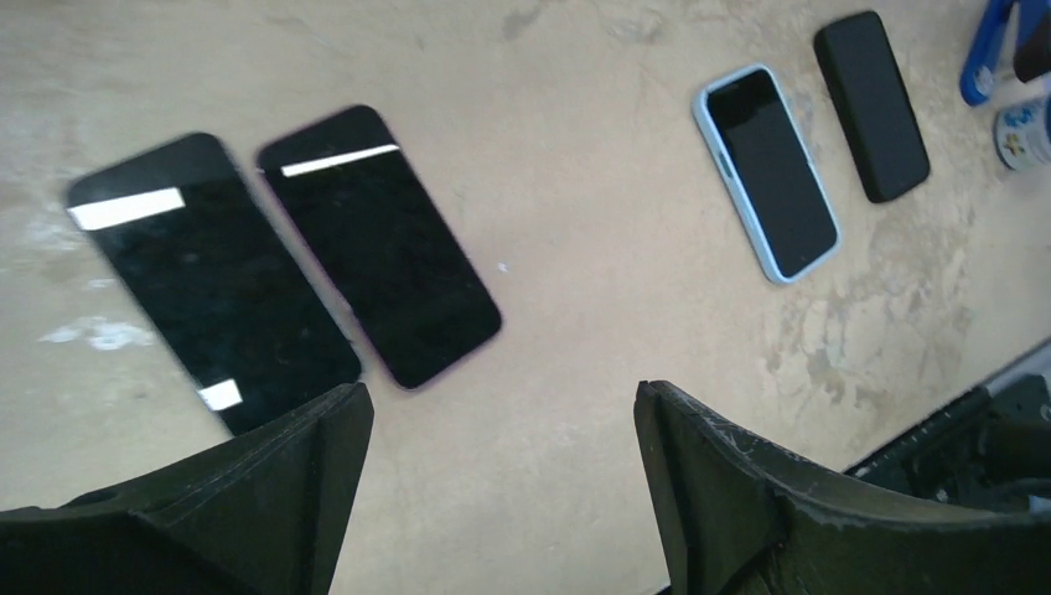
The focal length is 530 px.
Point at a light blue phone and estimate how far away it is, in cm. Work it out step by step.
Location: (743, 117)
Edge pixels: (726, 77), (811, 269)
Size in the image = √((811 - 726)² + (269 - 77)²) = 210 px
Actual size ≈ 15.1 cm
Distance = focal length · actual size / size in the image = 530 · 15.1 / 210 = 38.1 cm
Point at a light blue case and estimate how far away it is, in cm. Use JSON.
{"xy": [705, 124], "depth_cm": 36.4}
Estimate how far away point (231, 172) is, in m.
0.255
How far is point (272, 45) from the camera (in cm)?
27.1
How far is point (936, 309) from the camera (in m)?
0.460
